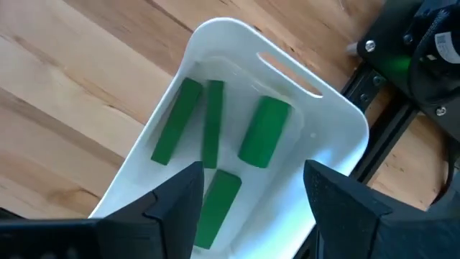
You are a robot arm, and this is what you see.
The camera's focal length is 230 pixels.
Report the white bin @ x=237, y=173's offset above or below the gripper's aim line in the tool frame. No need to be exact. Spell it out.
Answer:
Down: seven centimetres
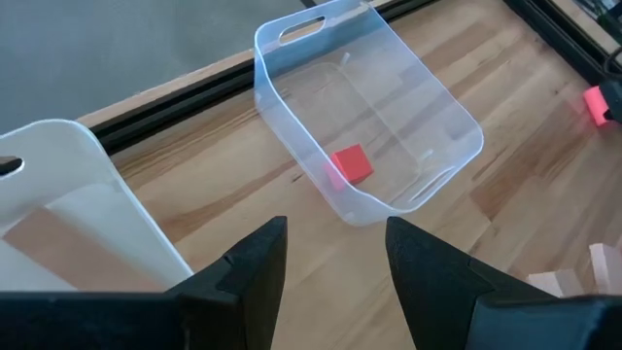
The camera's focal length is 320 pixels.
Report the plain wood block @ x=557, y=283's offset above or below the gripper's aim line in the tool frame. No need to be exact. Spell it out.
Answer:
Down: fifteen centimetres
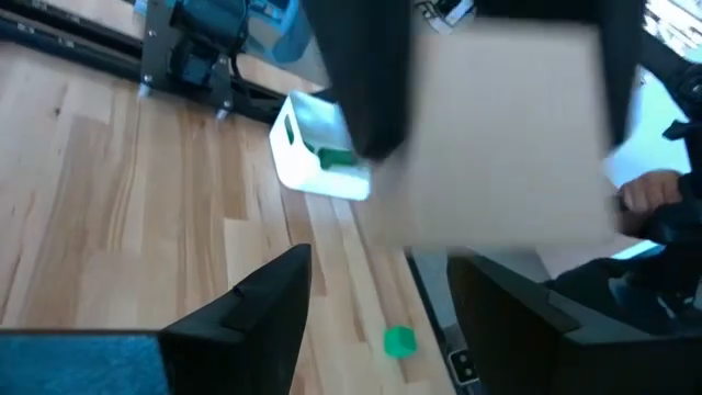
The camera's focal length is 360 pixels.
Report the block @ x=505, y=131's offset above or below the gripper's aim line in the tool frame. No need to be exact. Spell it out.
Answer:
Up: five centimetres
